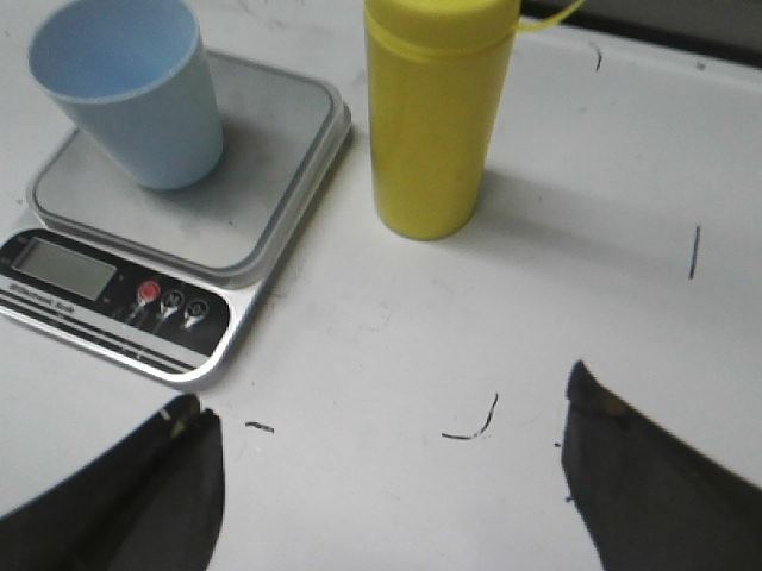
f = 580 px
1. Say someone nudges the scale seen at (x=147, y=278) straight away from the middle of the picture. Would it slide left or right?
Left.
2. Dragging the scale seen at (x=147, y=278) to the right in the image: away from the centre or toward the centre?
Toward the centre.
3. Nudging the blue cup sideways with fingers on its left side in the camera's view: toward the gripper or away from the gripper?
Toward the gripper.
